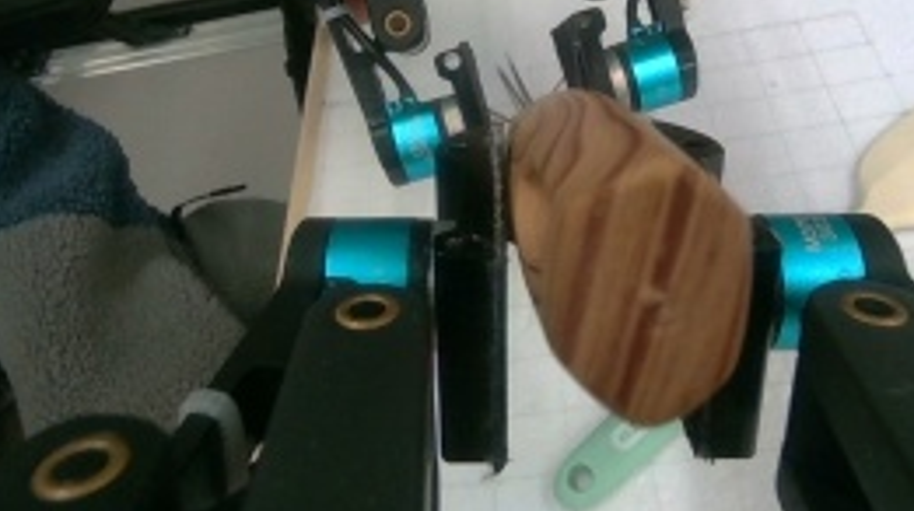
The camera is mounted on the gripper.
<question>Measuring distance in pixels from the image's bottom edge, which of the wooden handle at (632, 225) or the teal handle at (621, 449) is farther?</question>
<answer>The wooden handle</answer>
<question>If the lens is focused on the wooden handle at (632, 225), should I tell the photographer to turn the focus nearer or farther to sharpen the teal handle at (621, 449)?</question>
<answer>Farther</answer>
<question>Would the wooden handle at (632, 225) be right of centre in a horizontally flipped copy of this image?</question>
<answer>No</answer>
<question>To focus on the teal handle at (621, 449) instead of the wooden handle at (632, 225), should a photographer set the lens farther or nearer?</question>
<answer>Farther</answer>
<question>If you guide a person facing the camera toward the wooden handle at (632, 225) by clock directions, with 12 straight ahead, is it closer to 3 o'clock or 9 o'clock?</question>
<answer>9 o'clock</answer>
